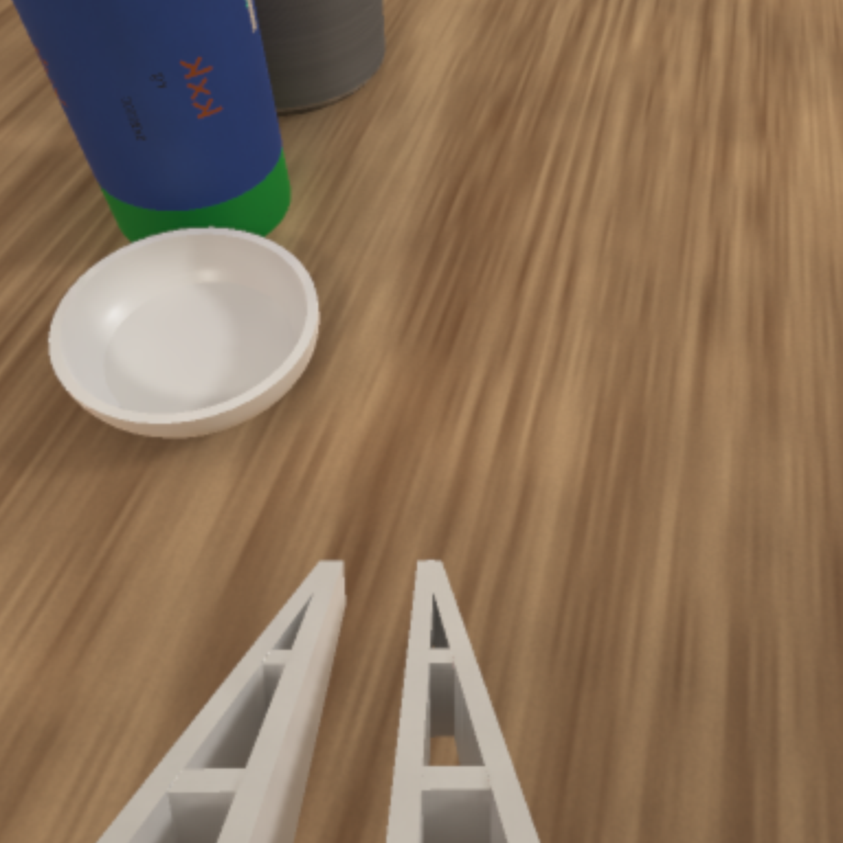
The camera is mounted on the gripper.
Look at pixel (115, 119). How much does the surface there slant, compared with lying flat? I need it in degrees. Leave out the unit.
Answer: 90
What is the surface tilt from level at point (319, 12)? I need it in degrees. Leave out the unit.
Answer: 90
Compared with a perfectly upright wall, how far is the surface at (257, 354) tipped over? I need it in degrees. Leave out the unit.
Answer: 90
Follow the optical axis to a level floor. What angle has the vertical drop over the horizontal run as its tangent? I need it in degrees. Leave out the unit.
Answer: 57
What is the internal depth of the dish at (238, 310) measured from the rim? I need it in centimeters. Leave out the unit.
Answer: 1.0
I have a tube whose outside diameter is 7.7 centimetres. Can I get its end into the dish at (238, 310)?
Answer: no
